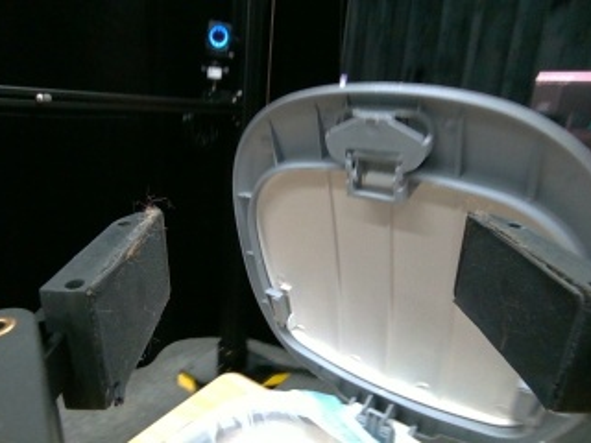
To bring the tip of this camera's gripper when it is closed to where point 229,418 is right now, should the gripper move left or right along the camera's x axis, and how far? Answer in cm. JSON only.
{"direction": "left", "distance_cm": 4.7}

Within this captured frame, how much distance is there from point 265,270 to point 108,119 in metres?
0.905

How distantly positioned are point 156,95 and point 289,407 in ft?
3.216

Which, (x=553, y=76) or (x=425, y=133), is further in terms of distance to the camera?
(x=553, y=76)

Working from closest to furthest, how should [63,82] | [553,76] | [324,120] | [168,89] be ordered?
[324,120] < [63,82] < [168,89] < [553,76]

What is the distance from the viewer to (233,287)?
1.234m

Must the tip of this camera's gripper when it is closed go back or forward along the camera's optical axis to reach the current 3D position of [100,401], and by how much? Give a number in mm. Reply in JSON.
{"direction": "back", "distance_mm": 45}

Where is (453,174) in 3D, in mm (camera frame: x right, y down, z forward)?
(64, -19, 166)

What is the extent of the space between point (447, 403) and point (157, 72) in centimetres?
106.1

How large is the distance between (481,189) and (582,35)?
185.6 centimetres

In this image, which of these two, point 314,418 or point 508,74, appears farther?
point 508,74

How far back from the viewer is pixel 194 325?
1.485 metres

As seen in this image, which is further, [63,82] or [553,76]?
[553,76]

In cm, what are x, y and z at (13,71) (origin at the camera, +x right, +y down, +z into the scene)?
(-57.6, -30.8, 78.9)

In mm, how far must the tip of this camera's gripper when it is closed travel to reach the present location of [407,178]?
79

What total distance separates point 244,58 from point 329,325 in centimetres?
94.6

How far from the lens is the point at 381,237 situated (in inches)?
8.14

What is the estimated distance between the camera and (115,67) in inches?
37.64

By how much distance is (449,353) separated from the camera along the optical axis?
220mm

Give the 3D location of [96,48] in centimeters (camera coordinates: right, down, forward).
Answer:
(-46.4, -40.4, 91.3)

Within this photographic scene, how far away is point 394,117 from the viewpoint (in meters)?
0.161

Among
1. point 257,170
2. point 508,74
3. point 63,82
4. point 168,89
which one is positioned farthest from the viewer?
point 508,74

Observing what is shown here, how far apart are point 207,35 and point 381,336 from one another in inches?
44.31

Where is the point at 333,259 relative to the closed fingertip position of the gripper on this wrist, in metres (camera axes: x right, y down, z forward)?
(0.018, 0.015, 0.121)

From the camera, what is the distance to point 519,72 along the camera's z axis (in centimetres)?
166.9

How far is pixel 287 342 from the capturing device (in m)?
0.285

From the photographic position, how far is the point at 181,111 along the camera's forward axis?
1088 mm
